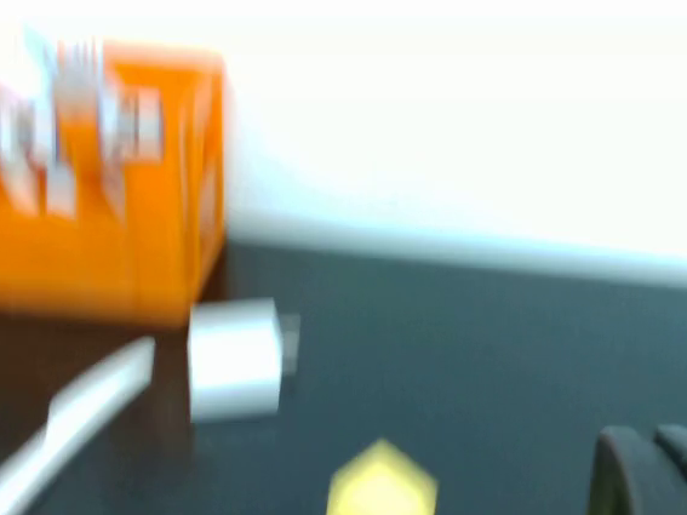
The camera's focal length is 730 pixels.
In camera coordinates, the black table at column 515, row 354 has a depth of 0.50 m.
Between the orange cutlery holder at column 116, row 209 and the point at column 412, row 246, the one that comes first in depth is the orange cutlery holder at column 116, row 209.
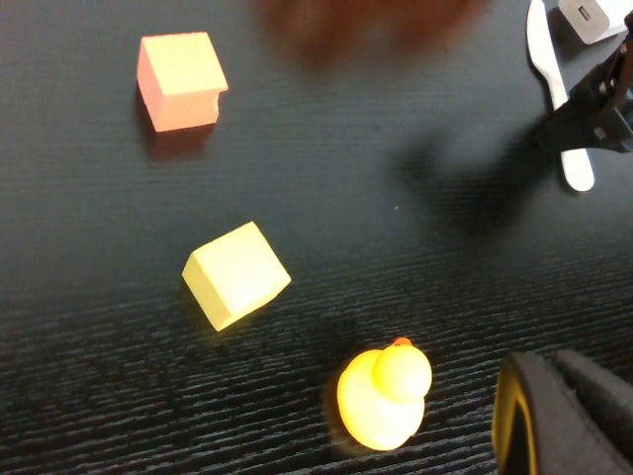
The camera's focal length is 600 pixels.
In camera coordinates, the yellow rubber duck at column 385, row 399 has a depth of 0.30 m.
Between the point at column 486, row 195 and the point at column 338, row 367, the one that comes first in depth is the point at column 338, row 367.
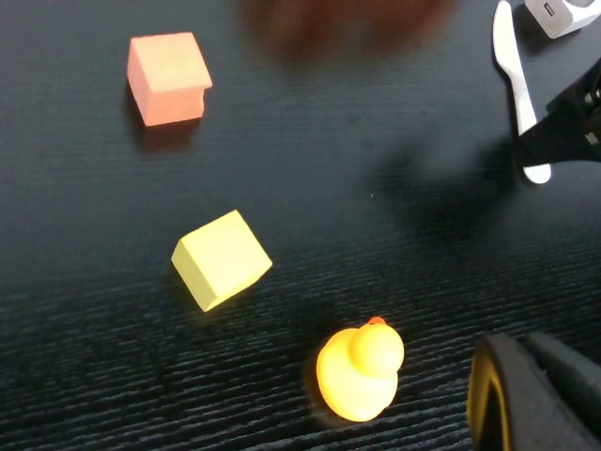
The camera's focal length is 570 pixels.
In camera coordinates, the yellow duck at column 359, row 372 has a depth of 0.31 m.
Between the white knife at column 515, row 85 and the point at column 153, row 87, the one that comes first in depth is the point at column 153, row 87.
